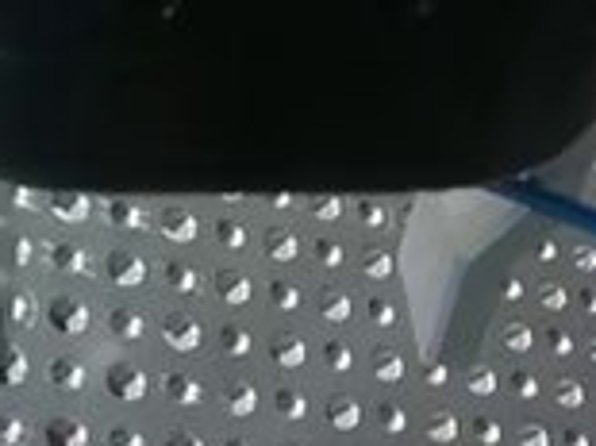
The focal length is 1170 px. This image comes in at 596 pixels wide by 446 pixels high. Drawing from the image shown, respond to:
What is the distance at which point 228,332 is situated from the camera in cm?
28.1

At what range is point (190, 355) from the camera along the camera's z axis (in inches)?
10.64

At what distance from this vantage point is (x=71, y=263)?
0.268m

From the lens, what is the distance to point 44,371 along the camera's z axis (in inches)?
9.84

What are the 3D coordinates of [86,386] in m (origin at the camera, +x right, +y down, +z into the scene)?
(-0.046, 0.036, 0.254)

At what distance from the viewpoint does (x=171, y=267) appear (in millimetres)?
279

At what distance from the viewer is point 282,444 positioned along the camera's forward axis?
0.273m

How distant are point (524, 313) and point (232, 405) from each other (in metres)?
0.095

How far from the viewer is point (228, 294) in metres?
0.288

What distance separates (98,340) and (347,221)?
82mm

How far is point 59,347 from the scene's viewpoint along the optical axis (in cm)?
25.4

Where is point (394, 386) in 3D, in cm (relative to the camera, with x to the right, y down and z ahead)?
(2.4, 4.1, 29.6)

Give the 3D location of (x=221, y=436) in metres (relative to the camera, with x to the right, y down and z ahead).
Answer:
(-0.017, 0.049, 0.265)

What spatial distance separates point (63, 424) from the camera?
249 millimetres
